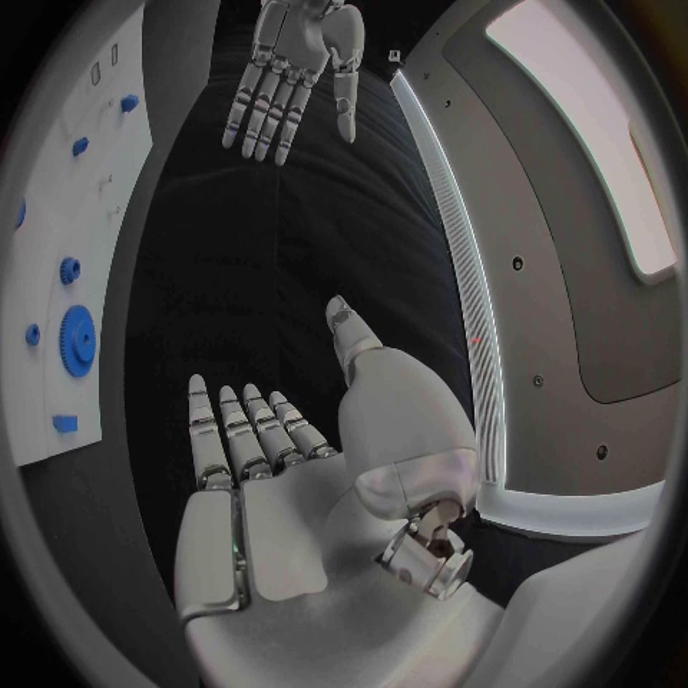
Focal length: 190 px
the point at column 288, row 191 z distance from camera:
68.6 cm
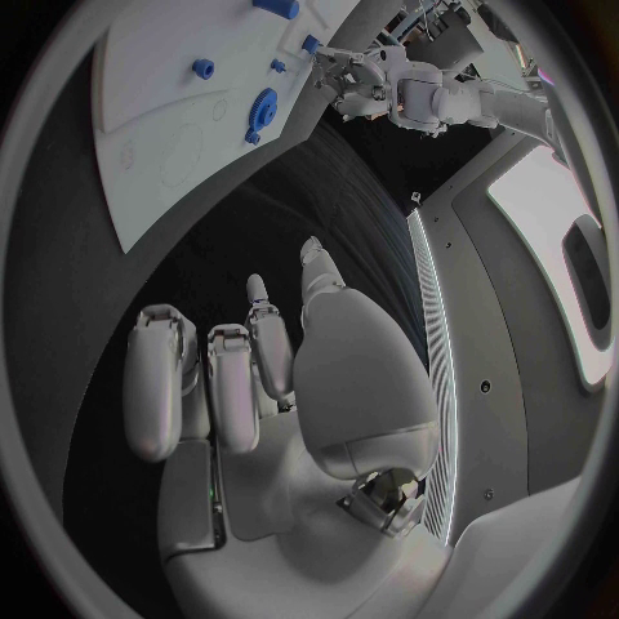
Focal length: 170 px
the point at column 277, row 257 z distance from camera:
67.4 cm
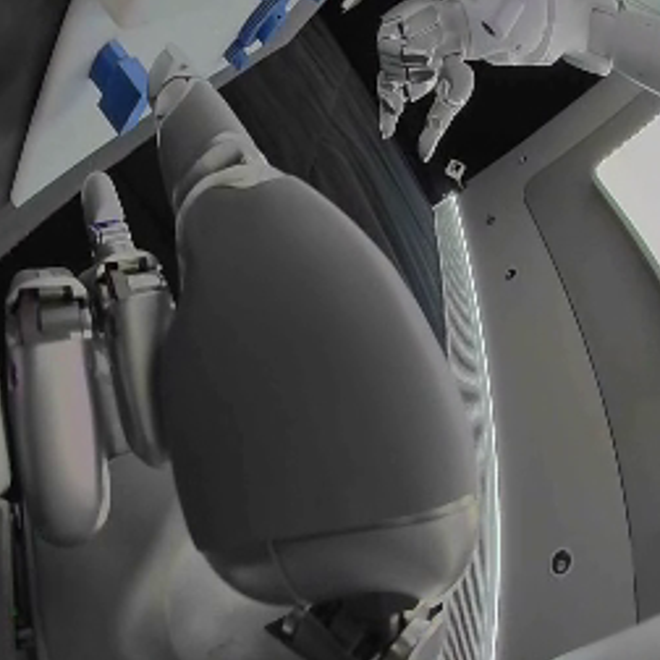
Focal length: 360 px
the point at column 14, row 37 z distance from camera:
5.8 cm
